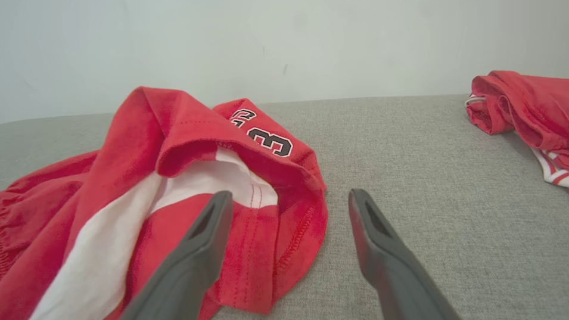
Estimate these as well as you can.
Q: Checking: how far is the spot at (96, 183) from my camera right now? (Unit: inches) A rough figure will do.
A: Depth: 6in.
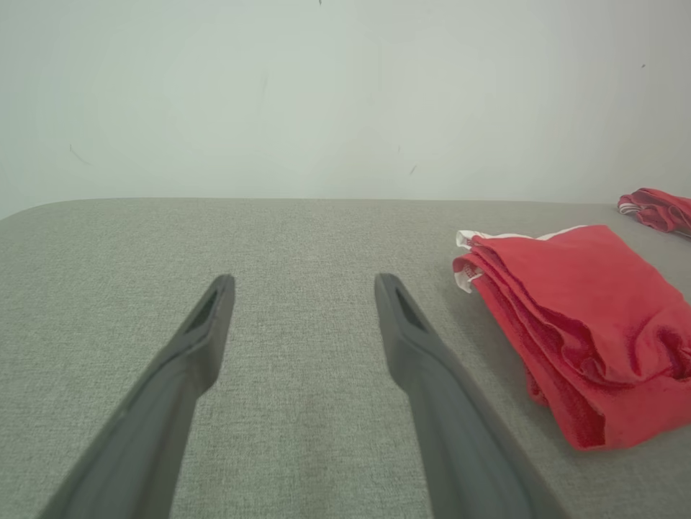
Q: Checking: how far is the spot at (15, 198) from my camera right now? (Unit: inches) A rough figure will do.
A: Depth: 21in.
